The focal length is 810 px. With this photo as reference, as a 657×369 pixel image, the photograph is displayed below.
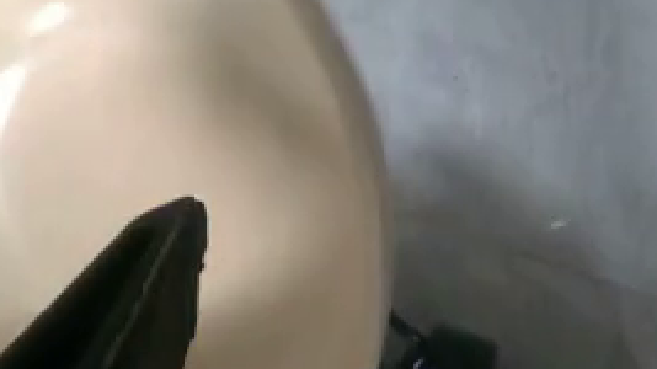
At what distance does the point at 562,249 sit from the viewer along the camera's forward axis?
639 millimetres

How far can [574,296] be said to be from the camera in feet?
2.085

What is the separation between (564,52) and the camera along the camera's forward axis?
2.085 ft

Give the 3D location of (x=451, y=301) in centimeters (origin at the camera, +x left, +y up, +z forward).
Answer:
(-10.4, -9.9, 67.3)

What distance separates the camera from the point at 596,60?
626 mm

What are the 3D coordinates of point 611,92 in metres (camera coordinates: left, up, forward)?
(-0.224, 0.074, 0.623)

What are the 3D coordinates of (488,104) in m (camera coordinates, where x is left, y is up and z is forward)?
(-0.132, 0.066, 0.659)

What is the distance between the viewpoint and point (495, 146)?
0.657 m

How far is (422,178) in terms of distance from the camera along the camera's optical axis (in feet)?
2.232

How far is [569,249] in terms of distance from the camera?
25.07 inches

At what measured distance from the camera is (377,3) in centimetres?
69.1

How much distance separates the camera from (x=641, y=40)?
2.014ft
